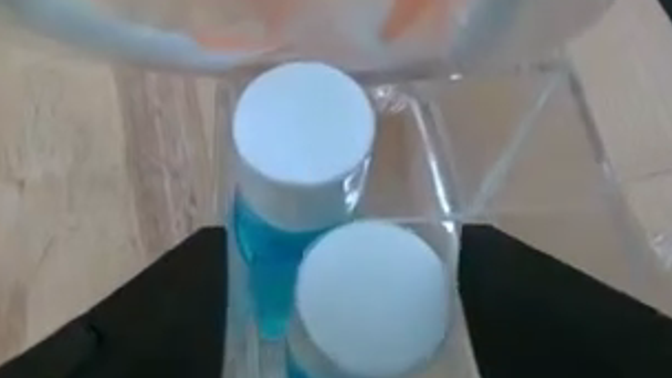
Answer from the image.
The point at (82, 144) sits eight inches from the camera.
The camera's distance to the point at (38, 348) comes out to three inches.
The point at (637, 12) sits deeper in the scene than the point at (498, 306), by six inches.
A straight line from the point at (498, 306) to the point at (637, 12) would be eight inches long.
